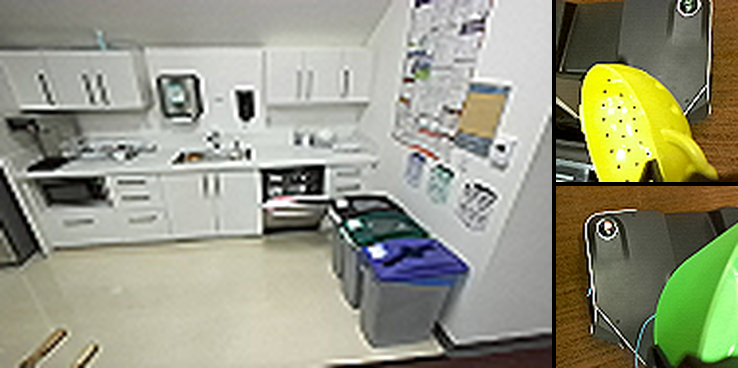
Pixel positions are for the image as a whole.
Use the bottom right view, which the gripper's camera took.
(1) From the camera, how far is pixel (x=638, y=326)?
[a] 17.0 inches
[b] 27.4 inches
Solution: a
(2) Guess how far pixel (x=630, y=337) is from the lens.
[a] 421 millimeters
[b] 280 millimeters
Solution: a
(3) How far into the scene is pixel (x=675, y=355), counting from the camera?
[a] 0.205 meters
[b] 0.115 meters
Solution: b
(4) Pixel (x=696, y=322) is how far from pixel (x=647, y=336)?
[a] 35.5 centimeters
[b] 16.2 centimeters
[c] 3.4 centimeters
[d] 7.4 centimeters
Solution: a
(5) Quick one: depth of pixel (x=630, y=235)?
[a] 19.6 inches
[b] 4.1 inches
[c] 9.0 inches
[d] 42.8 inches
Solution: a
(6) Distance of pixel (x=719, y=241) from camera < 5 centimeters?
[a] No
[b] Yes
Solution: a
